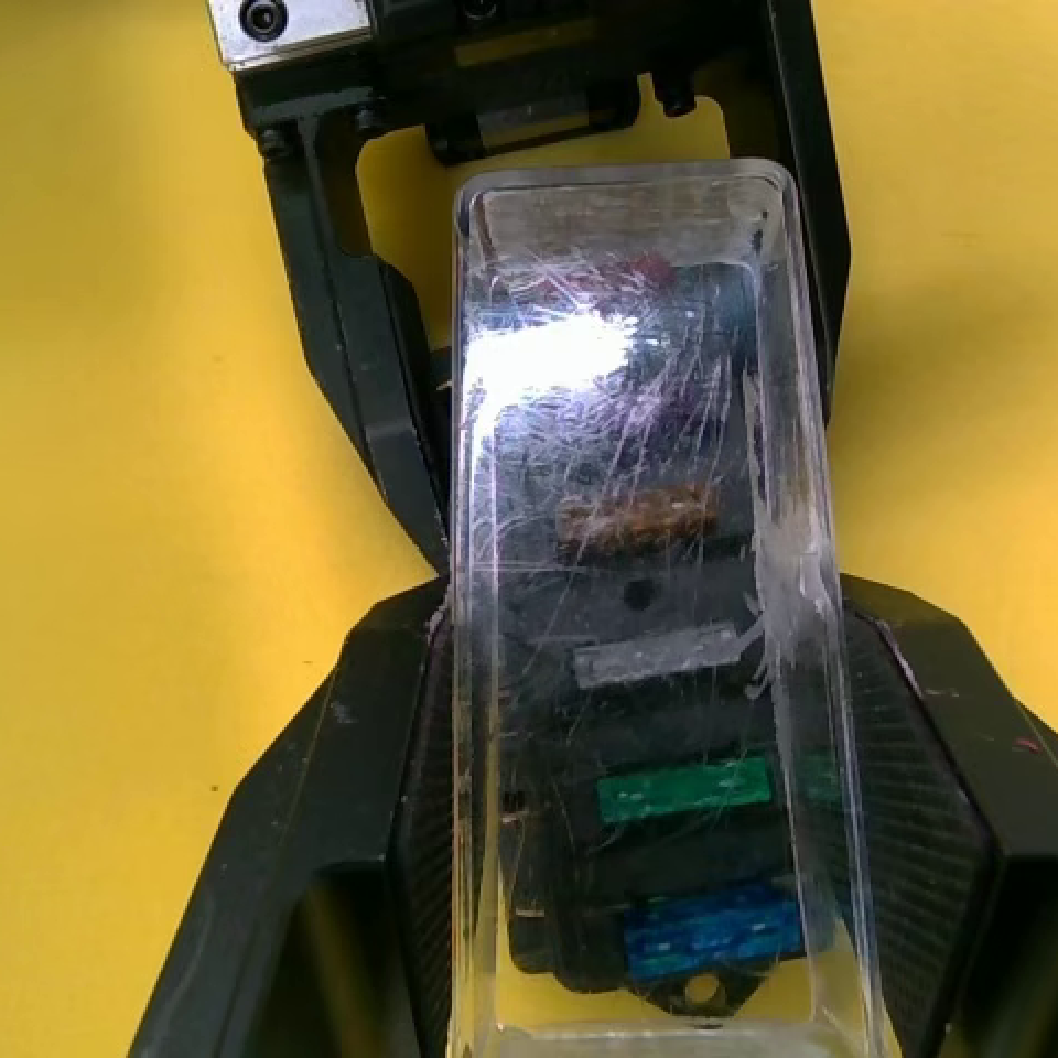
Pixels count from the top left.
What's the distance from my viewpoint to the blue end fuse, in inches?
3.3 inches
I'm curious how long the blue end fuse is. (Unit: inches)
0.7 inches
